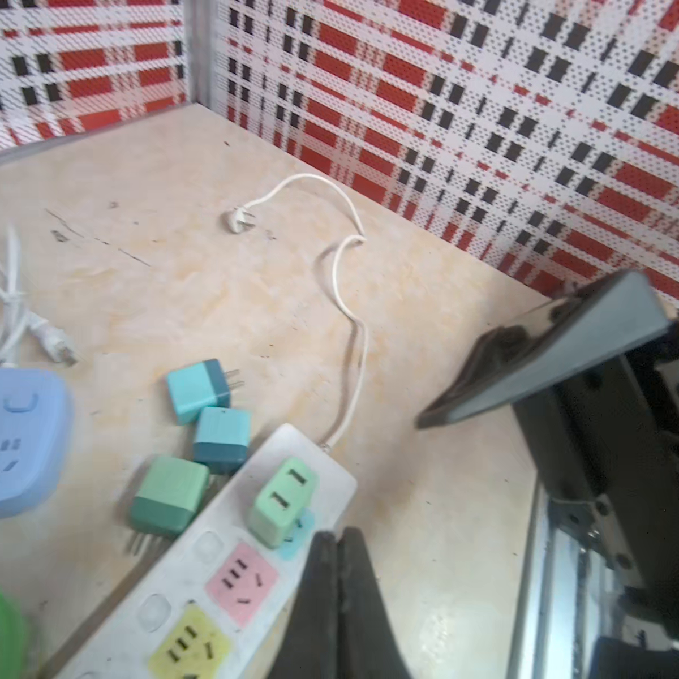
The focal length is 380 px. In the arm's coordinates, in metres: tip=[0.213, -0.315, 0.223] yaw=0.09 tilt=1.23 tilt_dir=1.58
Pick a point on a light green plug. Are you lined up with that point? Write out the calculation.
Light green plug: pixel (282, 499)
Going straight down, the gripper lands at: (262, 657)
Error right in the image ≈ -0.001 m
Error up in the image ≈ 0.065 m
Image right, in the arm's axes = (cos(yaw), sin(yaw)) = (cos(0.09), sin(0.09)) = (0.996, 0.090)
Image up, in the arm's axes = (-sin(yaw), cos(yaw)) = (-0.090, 0.996)
Move = error right · image right + error up · image up = -0.001 · (0.996, 0.090) + 0.065 · (-0.090, 0.996) = (-0.007, 0.065) m
Target = tip + move = (0.213, -0.315) + (-0.007, 0.065) = (0.206, -0.250) m
Length of the move = √((-0.007)² + 0.065²) = 0.065 m
Lined up (within 0.02 m)? 0.065 ≥ 0.02, so no
